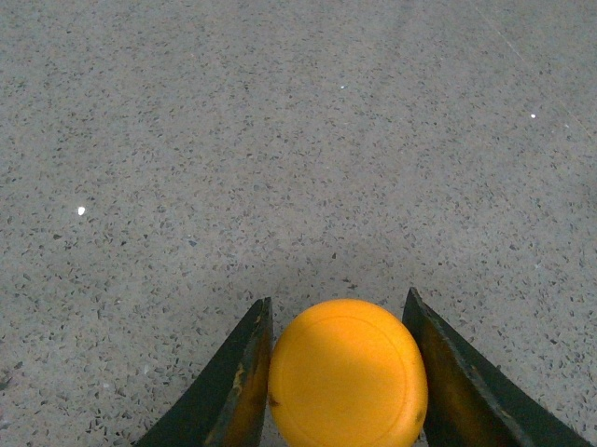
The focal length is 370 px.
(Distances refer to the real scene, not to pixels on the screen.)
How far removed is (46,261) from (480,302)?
204 millimetres

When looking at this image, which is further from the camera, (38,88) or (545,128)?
(545,128)

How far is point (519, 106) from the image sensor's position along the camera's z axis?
0.862 ft

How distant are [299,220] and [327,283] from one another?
3.8cm

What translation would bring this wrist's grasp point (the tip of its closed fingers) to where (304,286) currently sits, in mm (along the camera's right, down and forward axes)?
(-6, 5, 73)

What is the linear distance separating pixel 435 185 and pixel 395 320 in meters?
0.148

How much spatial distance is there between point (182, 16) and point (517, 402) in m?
0.318

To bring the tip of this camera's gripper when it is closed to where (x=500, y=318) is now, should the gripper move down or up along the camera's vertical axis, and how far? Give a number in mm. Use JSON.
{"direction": "down", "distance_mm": 21}

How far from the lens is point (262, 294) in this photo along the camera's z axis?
17.0 cm

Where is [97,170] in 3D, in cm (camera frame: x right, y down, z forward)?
(-10.7, -3.1, 19.8)

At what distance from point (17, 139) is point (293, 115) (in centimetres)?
15.6

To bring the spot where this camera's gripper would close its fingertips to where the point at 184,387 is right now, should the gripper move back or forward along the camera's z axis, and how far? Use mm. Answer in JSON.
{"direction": "forward", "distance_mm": 45}

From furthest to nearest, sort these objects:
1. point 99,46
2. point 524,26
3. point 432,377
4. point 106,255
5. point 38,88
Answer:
point 524,26 > point 99,46 > point 38,88 > point 106,255 > point 432,377

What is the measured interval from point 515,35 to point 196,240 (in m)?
0.320

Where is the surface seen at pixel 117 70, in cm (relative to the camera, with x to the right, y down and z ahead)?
(-11.8, -10.4, 24.1)

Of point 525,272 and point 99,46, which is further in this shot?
point 99,46

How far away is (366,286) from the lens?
0.177 meters

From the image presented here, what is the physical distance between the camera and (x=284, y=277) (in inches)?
6.93

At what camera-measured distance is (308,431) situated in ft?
0.244

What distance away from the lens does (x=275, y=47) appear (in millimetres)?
272

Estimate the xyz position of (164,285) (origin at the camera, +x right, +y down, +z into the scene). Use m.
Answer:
(-0.060, 0.026, 0.168)

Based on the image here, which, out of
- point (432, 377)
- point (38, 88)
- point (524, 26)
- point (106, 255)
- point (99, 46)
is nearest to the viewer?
point (432, 377)

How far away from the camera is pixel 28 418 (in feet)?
0.446

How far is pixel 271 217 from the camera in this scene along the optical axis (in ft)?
0.633

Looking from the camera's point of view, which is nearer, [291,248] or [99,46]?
[291,248]

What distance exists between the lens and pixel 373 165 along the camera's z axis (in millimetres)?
219

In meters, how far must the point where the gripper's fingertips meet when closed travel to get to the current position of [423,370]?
0.030
